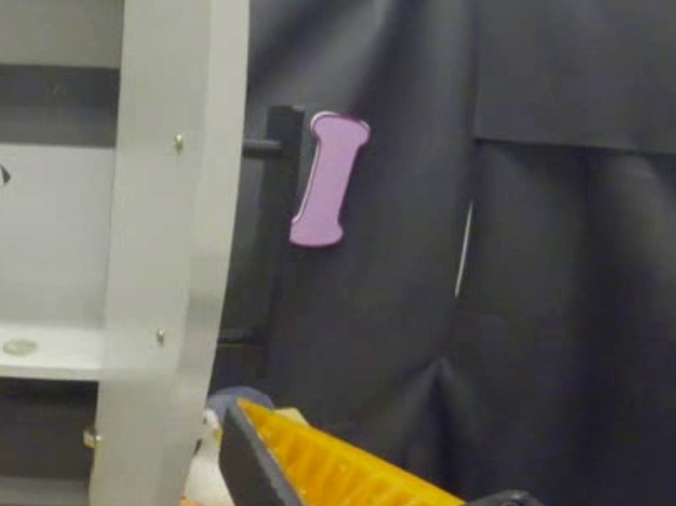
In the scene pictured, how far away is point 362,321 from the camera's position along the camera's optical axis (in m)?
1.273

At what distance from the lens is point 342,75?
3.551 feet

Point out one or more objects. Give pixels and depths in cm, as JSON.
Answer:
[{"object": "small plush toy", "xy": [203, 486], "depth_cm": 73.8}]

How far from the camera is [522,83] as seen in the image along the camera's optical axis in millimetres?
1086

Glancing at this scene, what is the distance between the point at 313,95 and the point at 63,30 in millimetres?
592

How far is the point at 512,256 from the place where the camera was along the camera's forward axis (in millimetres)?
1207

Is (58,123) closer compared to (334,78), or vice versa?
(58,123)

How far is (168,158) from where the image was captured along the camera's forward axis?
0.245m

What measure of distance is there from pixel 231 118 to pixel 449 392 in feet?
4.378

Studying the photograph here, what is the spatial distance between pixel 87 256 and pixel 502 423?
1.085 meters

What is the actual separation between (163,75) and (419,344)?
1205mm

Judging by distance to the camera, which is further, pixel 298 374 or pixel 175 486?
pixel 298 374

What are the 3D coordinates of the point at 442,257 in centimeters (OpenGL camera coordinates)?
(26.2, -1.7, -130.0)

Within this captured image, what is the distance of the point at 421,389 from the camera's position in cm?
141.4

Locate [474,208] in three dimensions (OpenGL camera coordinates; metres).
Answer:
(0.345, 0.111, -1.289)

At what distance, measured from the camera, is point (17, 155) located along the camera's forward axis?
0.581 metres

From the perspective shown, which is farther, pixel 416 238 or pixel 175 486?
pixel 416 238

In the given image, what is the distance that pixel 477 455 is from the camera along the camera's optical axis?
4.265ft
